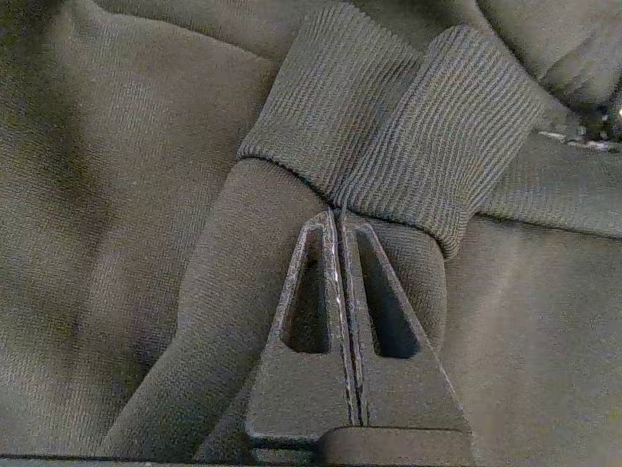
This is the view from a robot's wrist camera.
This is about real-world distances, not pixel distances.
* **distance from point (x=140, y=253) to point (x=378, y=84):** 0.096 m
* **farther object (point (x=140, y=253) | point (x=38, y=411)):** point (x=140, y=253)
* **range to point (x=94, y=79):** 0.133 m
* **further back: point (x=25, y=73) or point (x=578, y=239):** point (x=578, y=239)
